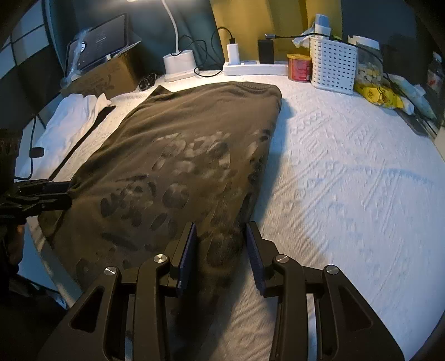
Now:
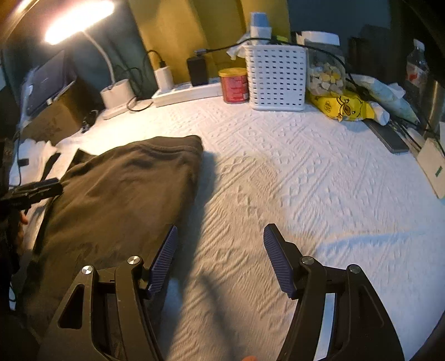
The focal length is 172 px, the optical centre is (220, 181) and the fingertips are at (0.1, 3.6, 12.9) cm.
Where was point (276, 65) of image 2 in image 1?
[336, 56]
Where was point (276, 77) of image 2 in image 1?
[335, 65]
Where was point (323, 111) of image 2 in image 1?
[366, 97]
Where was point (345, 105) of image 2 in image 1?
[383, 94]
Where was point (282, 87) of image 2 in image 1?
[339, 74]
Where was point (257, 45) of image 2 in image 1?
[323, 39]
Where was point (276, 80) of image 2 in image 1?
[335, 67]
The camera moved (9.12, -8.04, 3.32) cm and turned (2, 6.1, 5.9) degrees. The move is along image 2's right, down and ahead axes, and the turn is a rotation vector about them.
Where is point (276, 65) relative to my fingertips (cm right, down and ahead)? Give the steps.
Match in image 1: (336, 56)
Lens distortion: too large to triangulate
Depth by eye ≈ 20.1 cm
Right of the camera ≈ 8.3 cm
Down from the camera ≈ -17.0 cm
Offset = (right, down, depth) - fingertips = (8.3, -17.0, 20.1) - (0.1, 3.6, 12.9) = (8.2, -20.6, 7.2) cm
Between the fingers? no
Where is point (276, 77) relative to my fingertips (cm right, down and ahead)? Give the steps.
Match in image 1: (335, 65)
Lens distortion: too large to triangulate
Depth by eye ≈ 21.7 cm
Right of the camera ≈ 8.5 cm
Down from the camera ≈ -15.7 cm
Offset = (right, down, depth) - fingertips = (8.5, -15.7, 21.7) - (0.1, 3.6, 12.9) = (8.4, -19.3, 8.8) cm
Between the fingers? no
